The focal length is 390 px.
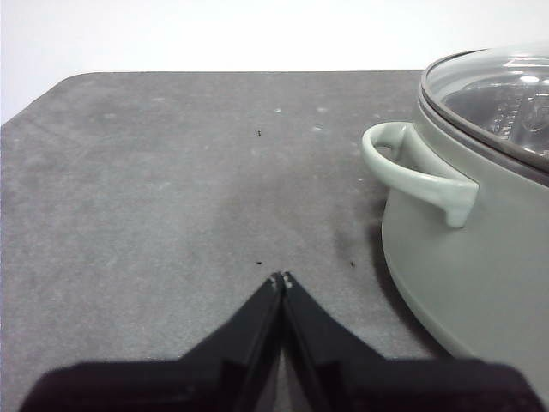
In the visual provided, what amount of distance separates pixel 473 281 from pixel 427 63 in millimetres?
677

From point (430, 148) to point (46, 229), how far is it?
12.54 inches

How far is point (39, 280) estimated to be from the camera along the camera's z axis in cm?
29.2

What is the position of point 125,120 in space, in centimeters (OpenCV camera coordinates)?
(-21.6, -12.0, 54.4)

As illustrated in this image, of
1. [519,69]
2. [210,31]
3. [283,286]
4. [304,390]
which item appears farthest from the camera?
[210,31]

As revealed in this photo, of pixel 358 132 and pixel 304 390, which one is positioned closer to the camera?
pixel 304 390

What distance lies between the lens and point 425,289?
230mm

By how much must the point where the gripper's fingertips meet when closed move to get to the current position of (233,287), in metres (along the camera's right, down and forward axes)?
(-0.035, 0.033, 0.157)

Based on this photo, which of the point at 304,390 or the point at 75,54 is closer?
the point at 304,390

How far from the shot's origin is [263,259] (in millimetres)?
314

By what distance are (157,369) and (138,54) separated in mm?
784

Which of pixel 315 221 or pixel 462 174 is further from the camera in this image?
pixel 315 221

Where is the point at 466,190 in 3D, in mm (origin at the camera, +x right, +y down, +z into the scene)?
(84, -7, 178)

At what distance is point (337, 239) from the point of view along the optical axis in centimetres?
33.6

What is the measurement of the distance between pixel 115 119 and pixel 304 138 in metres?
0.267

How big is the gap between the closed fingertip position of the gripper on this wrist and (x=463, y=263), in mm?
112

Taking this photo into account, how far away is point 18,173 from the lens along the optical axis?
0.420 meters

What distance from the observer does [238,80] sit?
0.703 metres

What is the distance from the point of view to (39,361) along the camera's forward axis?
23.7cm

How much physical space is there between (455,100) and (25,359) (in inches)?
12.67

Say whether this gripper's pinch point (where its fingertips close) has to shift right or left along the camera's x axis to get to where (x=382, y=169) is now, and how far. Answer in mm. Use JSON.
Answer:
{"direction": "right", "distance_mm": 49}

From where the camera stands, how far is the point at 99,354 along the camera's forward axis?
0.242m

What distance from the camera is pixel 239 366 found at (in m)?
0.068

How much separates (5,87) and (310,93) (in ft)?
1.937

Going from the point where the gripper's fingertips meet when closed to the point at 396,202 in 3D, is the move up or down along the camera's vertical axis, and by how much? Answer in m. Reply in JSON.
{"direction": "up", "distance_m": 0.030}

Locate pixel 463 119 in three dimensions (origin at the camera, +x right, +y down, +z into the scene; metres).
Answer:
(0.090, -0.043, 0.194)

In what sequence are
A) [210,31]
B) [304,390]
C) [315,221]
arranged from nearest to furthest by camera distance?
[304,390] → [315,221] → [210,31]
